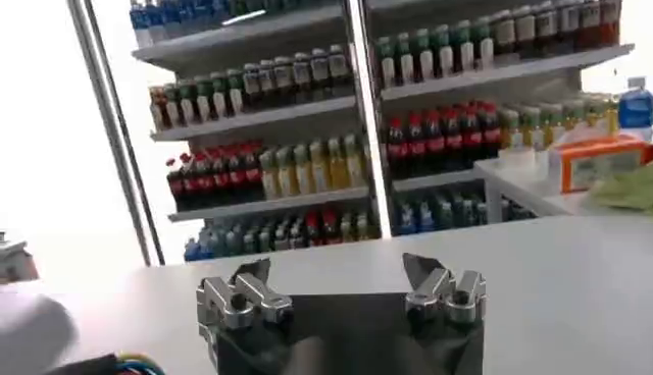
**Give the depth of the spot at (x=101, y=312) relative to the camera.**
Around 0.53 meters

**What is the direct line distance between the spot at (x=559, y=106) and the spot at (x=374, y=124)?**
Around 0.70 meters

**What is the distance between the camera and the spot at (x=428, y=76)?**
Around 1.29 meters

**the spot at (x=374, y=124) further than 0.5 meters from cam**
Yes

